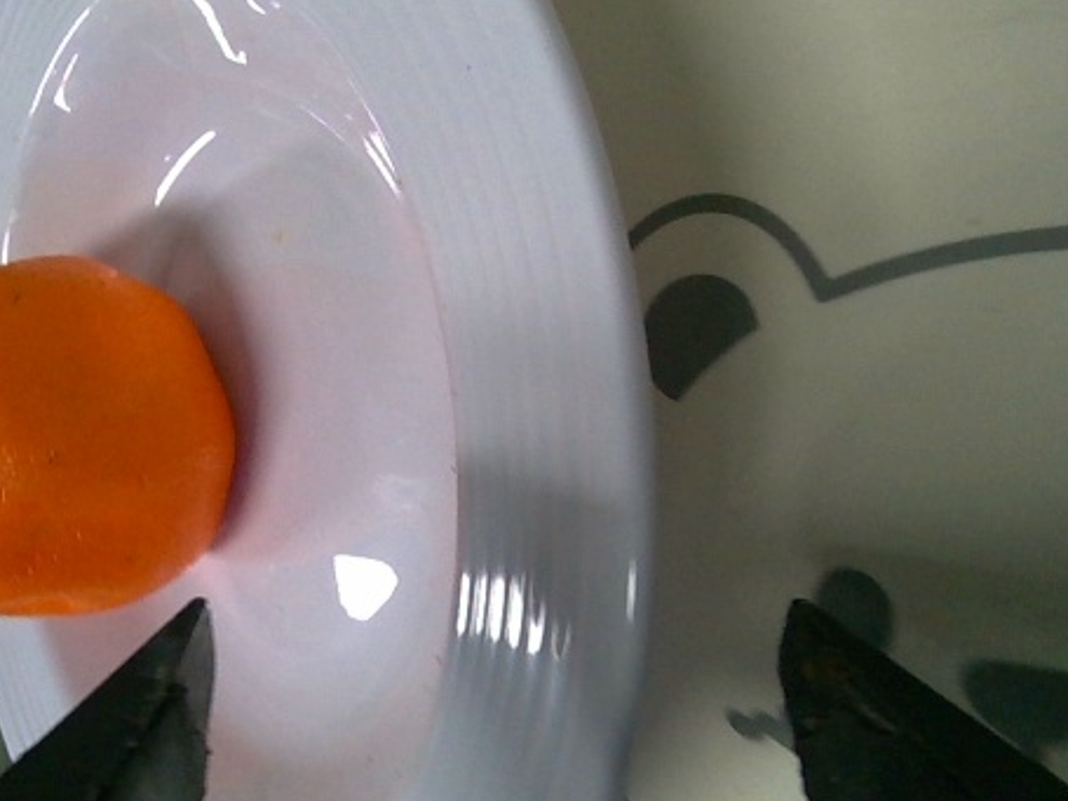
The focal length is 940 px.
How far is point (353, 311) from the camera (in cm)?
16.4
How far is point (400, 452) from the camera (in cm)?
15.5
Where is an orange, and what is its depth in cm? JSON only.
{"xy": [55, 438], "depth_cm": 16.1}
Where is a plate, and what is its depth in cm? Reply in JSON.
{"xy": [519, 308], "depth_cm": 10.1}
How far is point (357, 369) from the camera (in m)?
0.164
